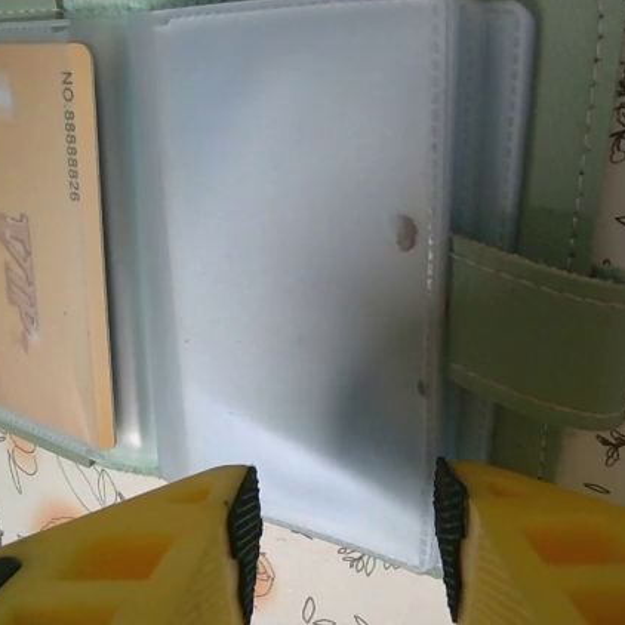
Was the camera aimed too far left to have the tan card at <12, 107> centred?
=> no
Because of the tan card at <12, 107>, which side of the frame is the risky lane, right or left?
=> left
